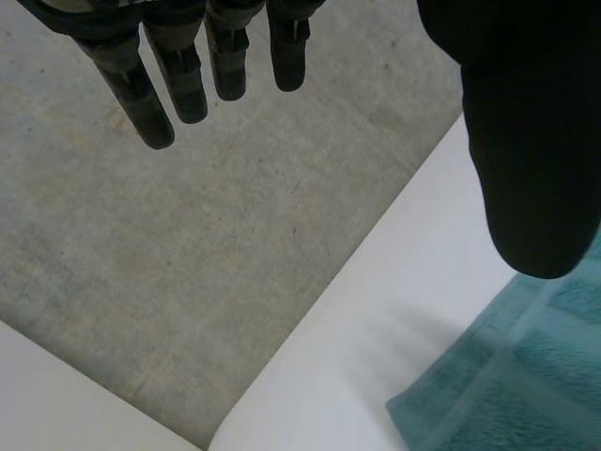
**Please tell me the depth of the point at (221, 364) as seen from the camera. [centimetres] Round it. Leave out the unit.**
58

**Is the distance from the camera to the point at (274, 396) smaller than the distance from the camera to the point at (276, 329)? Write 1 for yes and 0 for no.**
1

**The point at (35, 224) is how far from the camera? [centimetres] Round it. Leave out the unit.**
52

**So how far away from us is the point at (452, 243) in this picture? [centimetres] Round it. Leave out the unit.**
39

